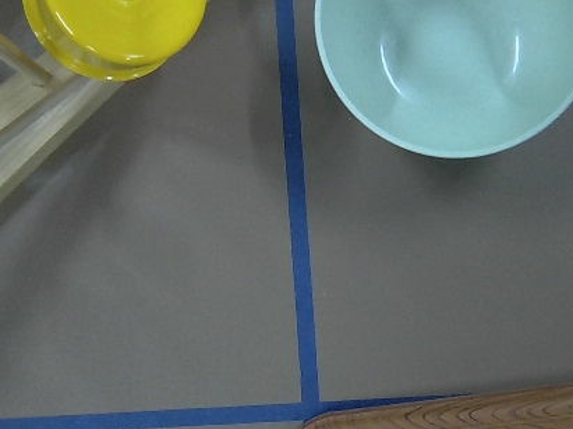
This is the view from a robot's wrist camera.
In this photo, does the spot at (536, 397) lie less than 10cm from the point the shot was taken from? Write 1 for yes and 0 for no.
0

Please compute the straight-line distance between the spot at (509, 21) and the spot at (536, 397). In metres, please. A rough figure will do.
0.20m

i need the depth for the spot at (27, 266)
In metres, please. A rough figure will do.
0.38m

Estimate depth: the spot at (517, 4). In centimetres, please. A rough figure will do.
33cm

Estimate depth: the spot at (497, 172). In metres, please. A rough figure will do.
0.35m

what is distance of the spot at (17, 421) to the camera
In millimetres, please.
378mm

